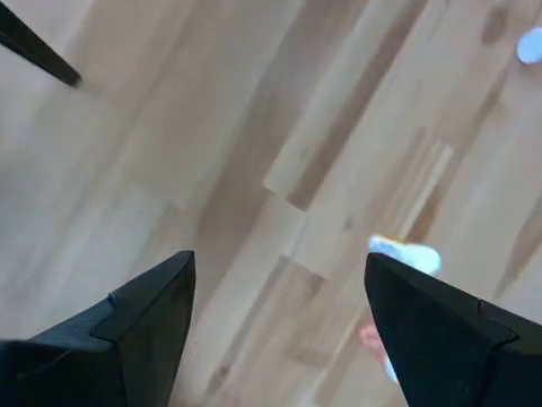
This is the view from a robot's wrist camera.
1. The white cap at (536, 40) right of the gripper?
Yes
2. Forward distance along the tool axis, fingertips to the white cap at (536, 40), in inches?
9.3 inches
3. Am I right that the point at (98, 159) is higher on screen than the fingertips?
Yes
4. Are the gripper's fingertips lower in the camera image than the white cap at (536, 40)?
Yes
